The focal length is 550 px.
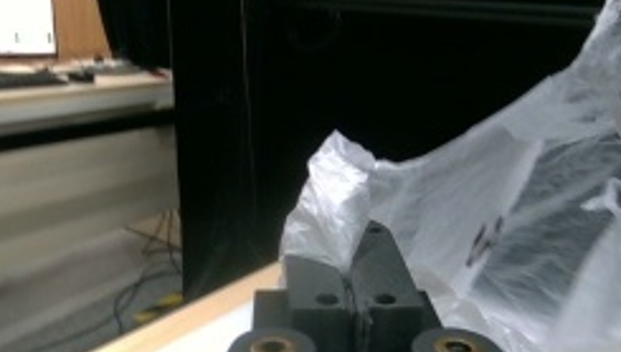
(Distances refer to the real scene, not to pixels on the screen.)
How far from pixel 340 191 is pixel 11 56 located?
6.270ft

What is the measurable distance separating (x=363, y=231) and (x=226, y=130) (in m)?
1.512

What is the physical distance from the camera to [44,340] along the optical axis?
1.706 metres

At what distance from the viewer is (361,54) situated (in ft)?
4.927

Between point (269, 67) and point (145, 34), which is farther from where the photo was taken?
point (145, 34)

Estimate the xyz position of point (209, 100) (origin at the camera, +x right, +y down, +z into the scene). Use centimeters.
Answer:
(-28.3, -20.9, 153.8)

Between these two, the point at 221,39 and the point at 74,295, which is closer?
the point at 221,39

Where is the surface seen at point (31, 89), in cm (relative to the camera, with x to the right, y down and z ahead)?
(-79.1, -24.4, 154.1)

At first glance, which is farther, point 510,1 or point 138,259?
point 138,259

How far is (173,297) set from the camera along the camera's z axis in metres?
2.064

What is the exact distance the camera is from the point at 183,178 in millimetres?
1571

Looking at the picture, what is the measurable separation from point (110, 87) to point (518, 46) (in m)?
1.190

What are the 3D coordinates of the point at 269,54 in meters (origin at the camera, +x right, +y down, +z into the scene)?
(-0.117, -0.339, 1.581)

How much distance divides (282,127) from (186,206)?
0.373 meters

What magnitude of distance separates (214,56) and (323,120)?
0.352 m

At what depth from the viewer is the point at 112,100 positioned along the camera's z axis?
173.4 cm

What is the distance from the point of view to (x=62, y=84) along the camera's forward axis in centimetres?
169.7

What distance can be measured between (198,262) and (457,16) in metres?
1.000

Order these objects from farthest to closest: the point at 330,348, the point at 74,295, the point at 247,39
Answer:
the point at 74,295 → the point at 247,39 → the point at 330,348

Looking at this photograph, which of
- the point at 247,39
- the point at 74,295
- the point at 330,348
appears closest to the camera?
the point at 330,348

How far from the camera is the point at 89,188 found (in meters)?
1.810

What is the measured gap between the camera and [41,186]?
1.645 m

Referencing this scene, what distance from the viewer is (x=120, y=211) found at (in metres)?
1.955
